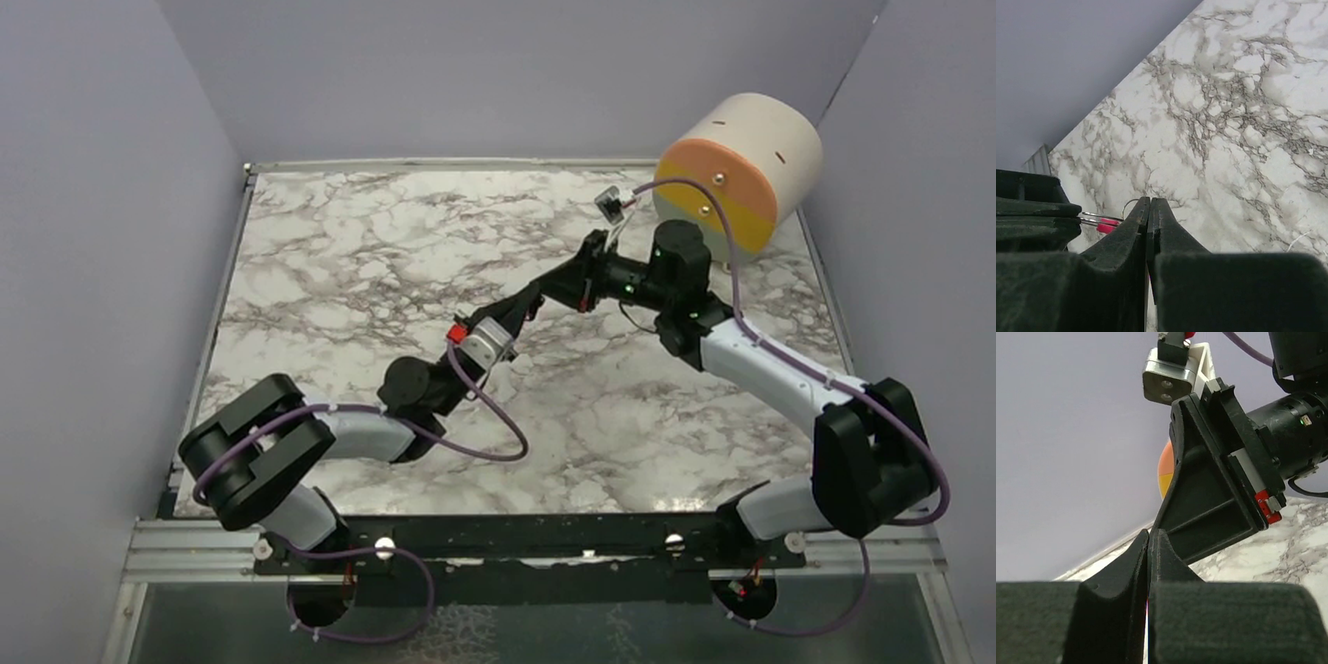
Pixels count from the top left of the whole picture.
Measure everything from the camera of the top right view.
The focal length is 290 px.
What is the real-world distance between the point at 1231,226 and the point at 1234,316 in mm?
346

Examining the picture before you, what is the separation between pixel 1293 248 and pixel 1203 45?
1.391 ft

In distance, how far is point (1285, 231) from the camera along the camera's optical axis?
322 millimetres

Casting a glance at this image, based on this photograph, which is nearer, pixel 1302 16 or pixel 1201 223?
pixel 1201 223

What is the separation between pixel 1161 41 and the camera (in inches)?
26.95

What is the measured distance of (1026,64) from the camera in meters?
0.627

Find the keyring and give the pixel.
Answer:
[1108, 225]

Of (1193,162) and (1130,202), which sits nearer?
(1193,162)

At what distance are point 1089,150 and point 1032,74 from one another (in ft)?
0.719

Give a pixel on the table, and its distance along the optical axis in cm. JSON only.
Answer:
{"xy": [1258, 100], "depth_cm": 42.9}

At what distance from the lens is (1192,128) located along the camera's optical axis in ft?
1.573

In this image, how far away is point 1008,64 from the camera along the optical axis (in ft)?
2.013

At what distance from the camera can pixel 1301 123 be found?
0.372m

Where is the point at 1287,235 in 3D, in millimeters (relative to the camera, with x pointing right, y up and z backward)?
(142, -78, -319)

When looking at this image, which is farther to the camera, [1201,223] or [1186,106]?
[1186,106]

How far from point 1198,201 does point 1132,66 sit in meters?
0.450

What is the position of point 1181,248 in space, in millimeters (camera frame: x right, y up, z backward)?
(6, -23, -81)

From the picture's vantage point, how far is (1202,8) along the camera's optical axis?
63.3 cm

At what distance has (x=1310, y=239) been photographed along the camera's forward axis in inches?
11.94
